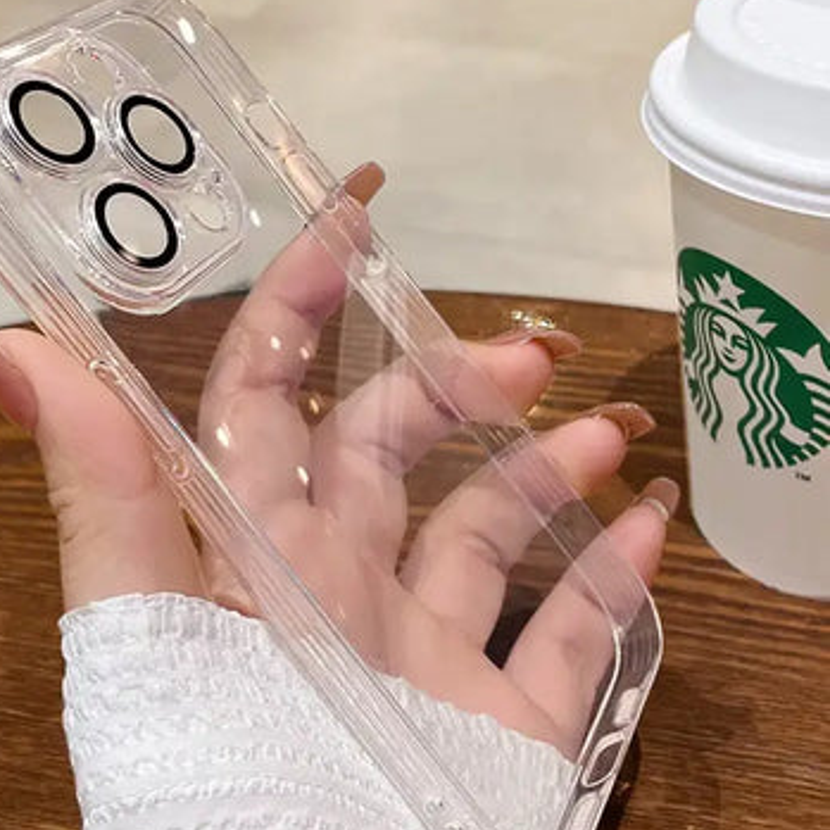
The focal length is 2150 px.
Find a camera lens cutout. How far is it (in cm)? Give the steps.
Pixel: (53, 122)
Edge pixels: (15, 86), (89, 158)
Size in pixels = √((89 - 15)² + (158 - 86)²) = 103 px
True size ≈ 1.5 cm
Depth = focal length × true size / size in pixels = 2150 × 1.5 / 103 = 31.3 cm
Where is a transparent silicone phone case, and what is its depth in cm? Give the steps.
Pixel: (300, 410)
Edge pixels: (22, 39), (600, 809)
Size in pixels = √((600 - 22)² + (809 - 39)²) = 963 px
True size ≈ 14.8 cm
Depth = focal length × true size / size in pixels = 2150 × 14.8 / 963 = 33.0 cm
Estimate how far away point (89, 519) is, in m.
0.31
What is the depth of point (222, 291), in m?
0.34
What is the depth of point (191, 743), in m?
0.29
